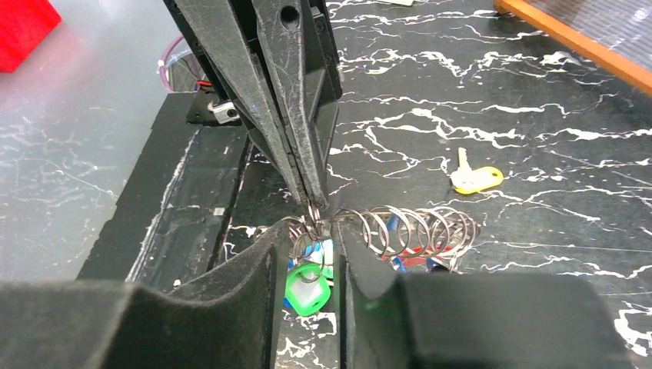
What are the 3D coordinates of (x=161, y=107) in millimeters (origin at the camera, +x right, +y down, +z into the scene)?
(-208, -102, 418)

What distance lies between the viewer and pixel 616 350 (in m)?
0.029

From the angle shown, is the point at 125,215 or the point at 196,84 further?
the point at 196,84

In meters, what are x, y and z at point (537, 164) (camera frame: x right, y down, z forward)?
(0.204, -0.023, 0.319)

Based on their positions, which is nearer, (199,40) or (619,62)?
(199,40)

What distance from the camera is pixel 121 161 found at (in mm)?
373

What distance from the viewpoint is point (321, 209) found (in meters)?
0.144

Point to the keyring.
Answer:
(416,229)

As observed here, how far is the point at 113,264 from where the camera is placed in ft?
0.984

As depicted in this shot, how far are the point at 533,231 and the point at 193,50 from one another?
289mm

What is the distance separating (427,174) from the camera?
32.5cm

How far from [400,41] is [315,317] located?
37.1 centimetres

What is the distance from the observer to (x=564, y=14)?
440 millimetres

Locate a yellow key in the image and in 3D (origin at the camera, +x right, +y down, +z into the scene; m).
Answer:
[477, 181], at (0.140, -0.006, 0.310)

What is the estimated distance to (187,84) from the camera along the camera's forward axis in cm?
44.3

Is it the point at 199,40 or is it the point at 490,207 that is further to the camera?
the point at 490,207

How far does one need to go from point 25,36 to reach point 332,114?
61.3cm

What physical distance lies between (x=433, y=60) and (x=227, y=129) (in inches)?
10.61

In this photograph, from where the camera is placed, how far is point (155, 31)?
52.7 cm

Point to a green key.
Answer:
[307,295]
